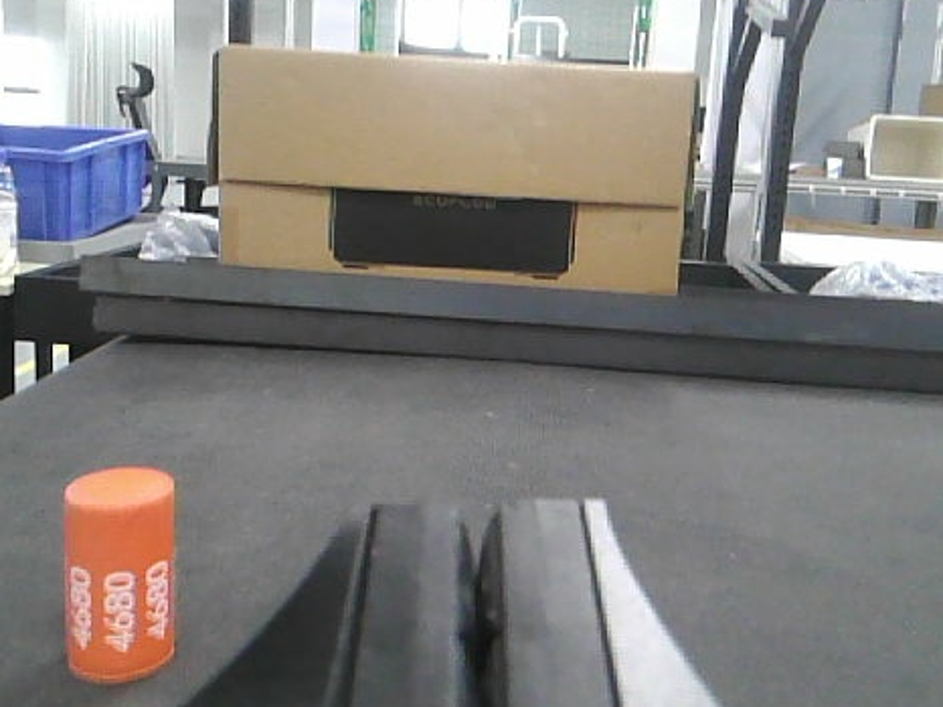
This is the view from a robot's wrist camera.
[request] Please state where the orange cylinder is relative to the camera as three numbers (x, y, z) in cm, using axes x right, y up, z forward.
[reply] (-13.7, -9.2, 40.8)
